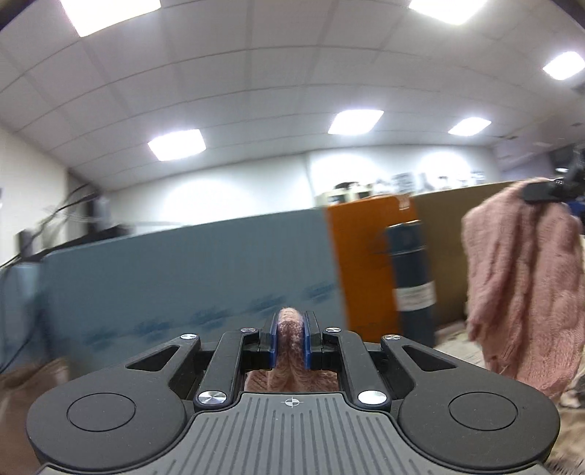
farther one between point <499, 110> and the grey-blue partition panel at <183, 274>:
point <499, 110>
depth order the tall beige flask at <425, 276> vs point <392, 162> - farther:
no tall beige flask in view
orange box position in the image:
<366, 255>
pixel of the dark blue cylinder flask:
<413, 270>
